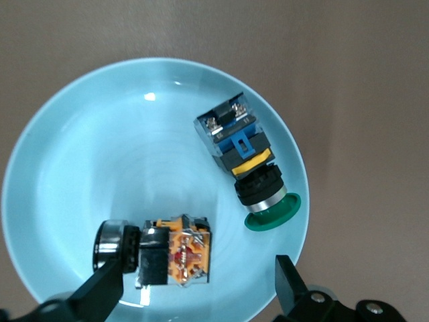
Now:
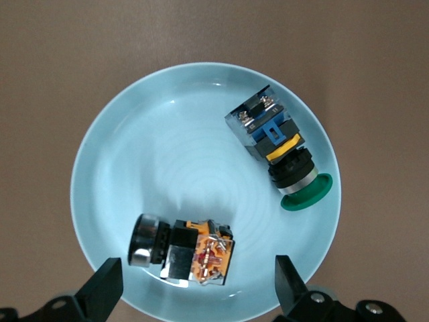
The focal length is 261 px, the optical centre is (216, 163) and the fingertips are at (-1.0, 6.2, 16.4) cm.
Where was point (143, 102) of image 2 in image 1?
[104, 95]
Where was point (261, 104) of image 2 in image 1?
[232, 113]
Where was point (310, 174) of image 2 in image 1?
[278, 193]
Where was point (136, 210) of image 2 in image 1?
[84, 215]
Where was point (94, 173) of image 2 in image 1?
[37, 169]
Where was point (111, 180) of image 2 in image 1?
[58, 179]
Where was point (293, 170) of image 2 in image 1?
[260, 187]
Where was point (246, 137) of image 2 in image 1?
[212, 146]
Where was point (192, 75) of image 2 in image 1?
[161, 71]
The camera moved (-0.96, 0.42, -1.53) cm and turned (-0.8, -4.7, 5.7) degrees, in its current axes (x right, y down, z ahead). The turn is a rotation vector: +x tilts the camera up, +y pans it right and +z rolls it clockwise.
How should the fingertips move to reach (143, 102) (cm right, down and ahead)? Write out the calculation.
In image 1: (104, 95)
Lens distortion: small
Corrected for the turn = (104, 95) rotated by (0.8, 4.7, -5.7) degrees = (122, 103)
Parallax in x = 122 - 143 = -21 px
Pixels from centre = 122 - 216 = -94 px
Depth = (focal length · move right - pixels from centre · move ahead) / parallax = (261 · (-0.96) - (-94) · (-1.53)) / (-21) = (-250.56 - 143.82) / (-21) = -394.38 / (-21) = 18.8 cm
Right of the camera = (x - centre x) · depth / focal length = (143 - 216) · 18.8 / 261 = -5.3 cm
Down from the camera = (y - centre y) · depth / focal length = (102 - 163) · 18.8 / 261 = -4.4 cm
From the fingertips = (right, down, depth) - fingertips = (-5.3, -4.4, 18.8) - (-1.0, 6.2, 16.4) = (-4.3, -10.6, 2.4) cm
Between the fingers? no
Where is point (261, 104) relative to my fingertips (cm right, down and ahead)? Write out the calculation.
In image 1: (232, 113)
Lens distortion: small
Corrected for the turn = (232, 113) rotated by (0.8, 4.7, -5.7) degrees = (248, 106)
Parallax in x = 248 - 261 = -13 px
Pixels from centre = 248 - 216 = 32 px
Depth = (focal length · move right - pixels from centre · move ahead) / parallax = (261 · (-0.96) - 32 · (-1.53)) / (-13) = (-250.56 - (-48.96)) / (-13) = -201.6 / (-13) = 15.5 cm
Right of the camera = (x - centre x) · depth / focal length = (261 - 216) · 15.5 / 261 = 2.7 cm
Down from the camera = (y - centre y) · depth / focal length = (104 - 163) · 15.5 / 261 = -3.5 cm
From the fingertips = (right, down, depth) - fingertips = (2.7, -3.5, 15.5) - (-1.0, 6.2, 16.4) = (3.7, -9.7, -0.9) cm
Between the fingers? no
